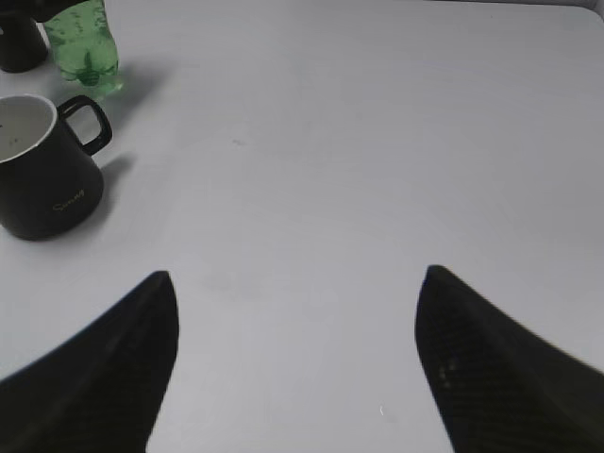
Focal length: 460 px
camera depth of the spot at (194, 167)	44.2 cm
viewer distance to the spot at (323, 191)	41.9 cm
d(the spot at (562, 268), the mug near (42, 170))	40.1 cm
